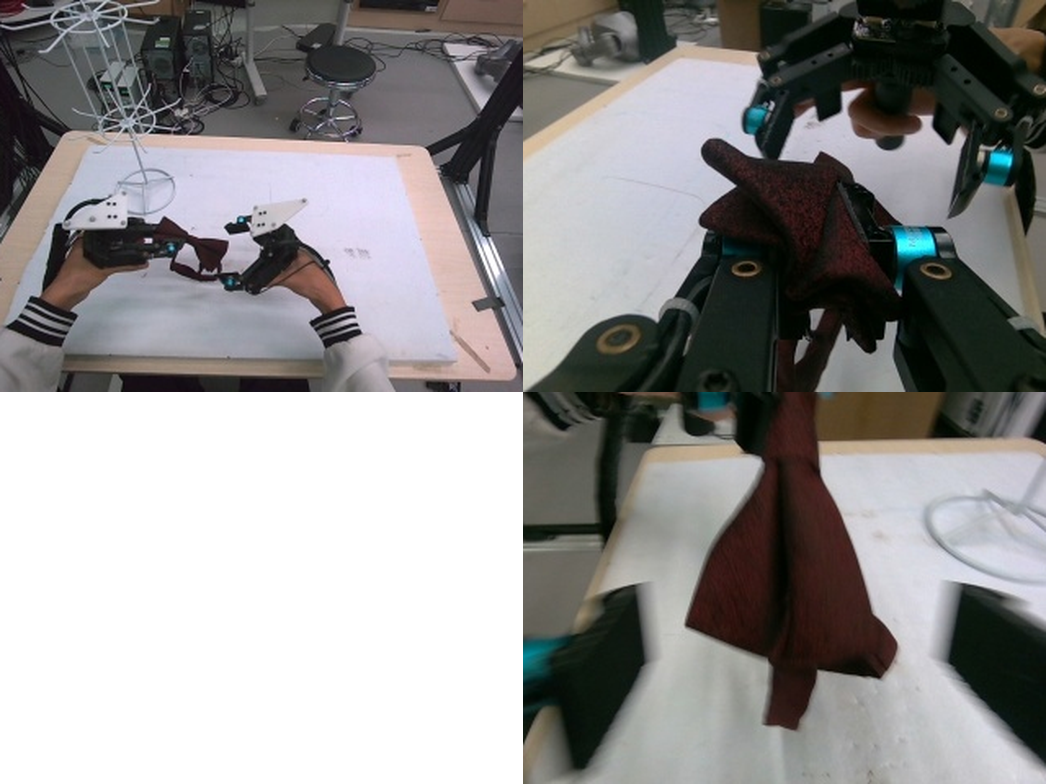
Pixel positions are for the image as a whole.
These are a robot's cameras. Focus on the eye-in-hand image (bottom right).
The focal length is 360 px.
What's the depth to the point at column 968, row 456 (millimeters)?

About 480 millimeters from the camera.

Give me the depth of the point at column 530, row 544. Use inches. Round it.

Maybe 53 inches.

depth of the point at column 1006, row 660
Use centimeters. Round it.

The camera is 8 centimeters from the point at column 1006, row 660.

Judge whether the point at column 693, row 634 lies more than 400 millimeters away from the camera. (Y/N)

N

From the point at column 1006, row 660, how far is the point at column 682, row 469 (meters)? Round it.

I get 0.42 meters.

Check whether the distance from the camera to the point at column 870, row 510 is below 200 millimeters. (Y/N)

N

